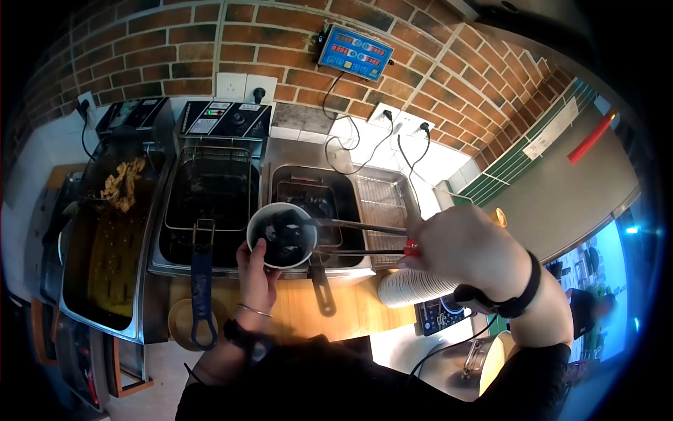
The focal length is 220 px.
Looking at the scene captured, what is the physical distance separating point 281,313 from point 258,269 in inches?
12.59

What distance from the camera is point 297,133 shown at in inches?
27.74

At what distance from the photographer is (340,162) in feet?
2.323

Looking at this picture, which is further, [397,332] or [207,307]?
[397,332]

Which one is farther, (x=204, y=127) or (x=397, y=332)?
(x=397, y=332)

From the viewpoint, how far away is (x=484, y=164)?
0.851 meters

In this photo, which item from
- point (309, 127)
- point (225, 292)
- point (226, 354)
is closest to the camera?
point (226, 354)

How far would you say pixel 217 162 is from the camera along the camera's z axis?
542 mm

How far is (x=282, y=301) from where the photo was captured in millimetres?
590

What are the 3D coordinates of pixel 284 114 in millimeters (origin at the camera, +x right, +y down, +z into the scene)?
(-143, -321, 633)

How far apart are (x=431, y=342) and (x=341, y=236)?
1.914 feet

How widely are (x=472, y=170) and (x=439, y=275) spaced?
99.7 centimetres

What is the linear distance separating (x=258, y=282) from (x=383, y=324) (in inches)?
20.17

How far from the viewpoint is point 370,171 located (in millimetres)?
926

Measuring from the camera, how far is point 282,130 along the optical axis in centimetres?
68.5

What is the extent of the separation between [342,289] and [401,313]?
244 mm

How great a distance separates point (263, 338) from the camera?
27.5 centimetres

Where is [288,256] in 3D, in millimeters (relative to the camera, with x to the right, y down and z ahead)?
(-73, 77, 387)

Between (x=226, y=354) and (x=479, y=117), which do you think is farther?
(x=479, y=117)

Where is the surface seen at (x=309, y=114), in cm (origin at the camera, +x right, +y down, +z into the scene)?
(-6.2, -32.3, 64.3)

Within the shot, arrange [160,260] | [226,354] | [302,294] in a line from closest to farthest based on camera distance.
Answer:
[226,354] < [160,260] < [302,294]

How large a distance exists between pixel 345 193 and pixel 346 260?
210mm

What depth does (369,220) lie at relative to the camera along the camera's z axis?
861mm
